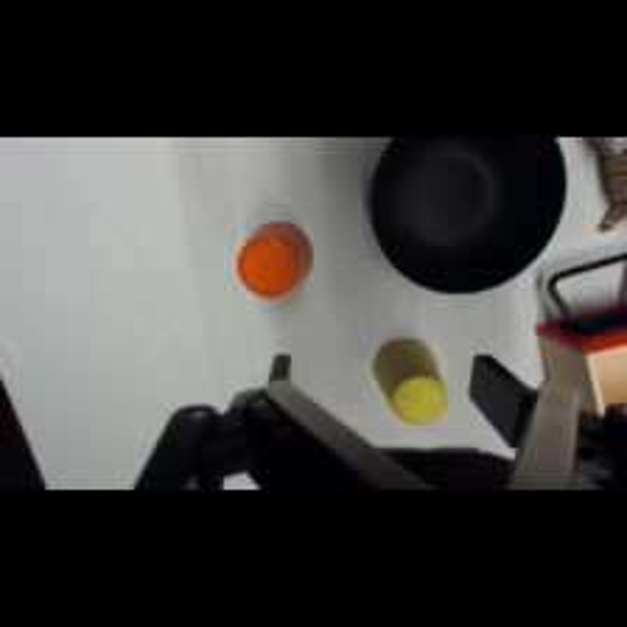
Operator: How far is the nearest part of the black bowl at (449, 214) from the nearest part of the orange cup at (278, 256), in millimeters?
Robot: 69 mm
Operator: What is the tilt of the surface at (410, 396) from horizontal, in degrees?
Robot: 1 deg
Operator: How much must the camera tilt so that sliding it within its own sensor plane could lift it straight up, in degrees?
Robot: 73 deg
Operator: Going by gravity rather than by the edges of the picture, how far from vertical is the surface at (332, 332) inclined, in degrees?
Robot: 90 deg
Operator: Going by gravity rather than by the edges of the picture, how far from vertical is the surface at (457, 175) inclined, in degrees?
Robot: 90 deg
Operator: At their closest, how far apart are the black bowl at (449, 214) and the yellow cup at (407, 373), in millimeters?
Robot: 76 mm
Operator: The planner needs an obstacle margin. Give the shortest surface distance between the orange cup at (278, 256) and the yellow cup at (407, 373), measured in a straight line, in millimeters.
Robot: 128 mm
